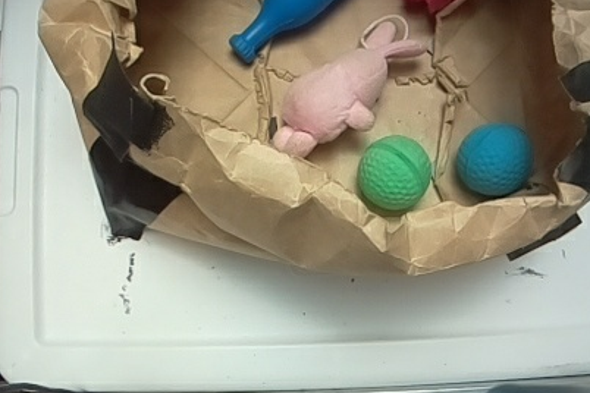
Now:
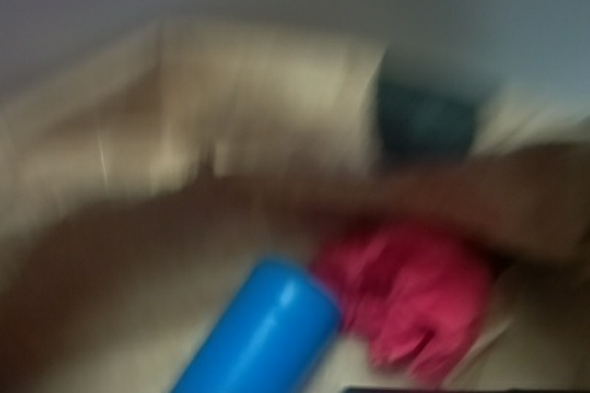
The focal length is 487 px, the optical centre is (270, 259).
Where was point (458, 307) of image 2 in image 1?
out of view
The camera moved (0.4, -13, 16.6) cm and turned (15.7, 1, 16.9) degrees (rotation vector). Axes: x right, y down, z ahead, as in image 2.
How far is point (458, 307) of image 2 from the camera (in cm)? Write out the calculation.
In image 1: out of view, so can't triangulate
Estimated depth ≈ 13.8 cm
